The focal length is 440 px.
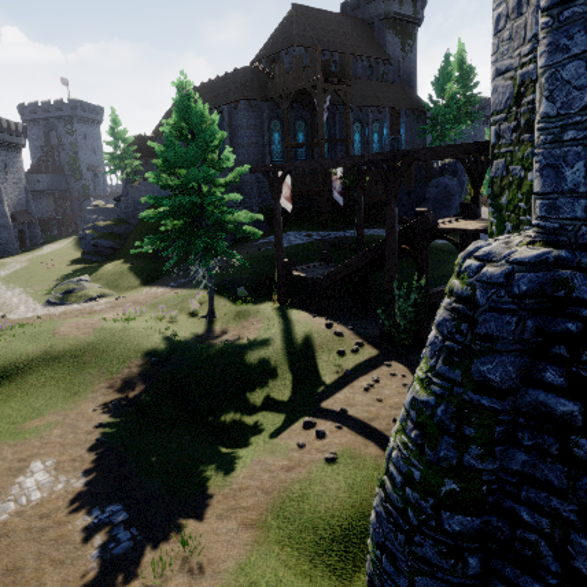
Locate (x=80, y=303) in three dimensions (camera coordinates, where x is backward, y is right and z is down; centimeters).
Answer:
(-2735, -1403, 64)

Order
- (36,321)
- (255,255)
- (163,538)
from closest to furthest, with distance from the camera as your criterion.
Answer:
(163,538) < (36,321) < (255,255)

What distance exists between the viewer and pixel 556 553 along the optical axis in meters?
5.72

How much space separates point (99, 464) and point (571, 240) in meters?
11.0

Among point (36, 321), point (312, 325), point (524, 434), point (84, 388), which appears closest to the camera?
point (524, 434)

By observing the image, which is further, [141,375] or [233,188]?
[233,188]

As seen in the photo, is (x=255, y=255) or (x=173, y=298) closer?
(x=173, y=298)

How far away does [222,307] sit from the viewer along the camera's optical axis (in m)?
22.1

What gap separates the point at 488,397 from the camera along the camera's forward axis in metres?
5.89

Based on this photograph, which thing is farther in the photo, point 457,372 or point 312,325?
point 312,325

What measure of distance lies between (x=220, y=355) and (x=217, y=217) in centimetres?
546

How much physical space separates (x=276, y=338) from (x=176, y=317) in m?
6.79

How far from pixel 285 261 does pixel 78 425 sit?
41.2 ft

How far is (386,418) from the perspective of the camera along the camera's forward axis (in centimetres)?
1205

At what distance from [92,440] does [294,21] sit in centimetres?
4463

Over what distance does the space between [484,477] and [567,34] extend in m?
5.32

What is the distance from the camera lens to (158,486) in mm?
10206

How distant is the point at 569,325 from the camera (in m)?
5.41

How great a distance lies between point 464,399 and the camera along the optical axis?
19.8 ft

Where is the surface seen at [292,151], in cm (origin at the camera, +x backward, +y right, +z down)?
(-3921, -22, -1305)

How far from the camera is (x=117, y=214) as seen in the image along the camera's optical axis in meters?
49.3

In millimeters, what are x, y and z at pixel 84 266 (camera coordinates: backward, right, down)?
(-40427, -20482, -2649)

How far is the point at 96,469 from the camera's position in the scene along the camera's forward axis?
428 inches
